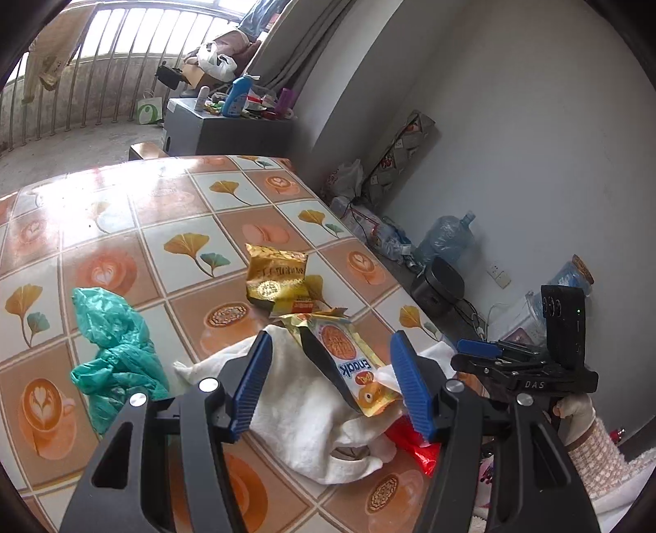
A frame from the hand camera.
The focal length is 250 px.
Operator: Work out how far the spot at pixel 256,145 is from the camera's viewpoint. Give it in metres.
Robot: Looks like 1.030 metres.
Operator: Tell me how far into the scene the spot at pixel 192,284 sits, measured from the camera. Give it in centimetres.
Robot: It's 20.7 centimetres away.
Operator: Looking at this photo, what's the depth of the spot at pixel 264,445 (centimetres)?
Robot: Around 14.3 centimetres.
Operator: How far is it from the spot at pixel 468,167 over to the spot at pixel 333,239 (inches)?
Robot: It's about 55.2 inches.
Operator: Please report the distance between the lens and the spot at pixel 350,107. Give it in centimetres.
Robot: It's 112.8 centimetres away.
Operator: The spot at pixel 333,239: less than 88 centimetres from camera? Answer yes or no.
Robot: Yes
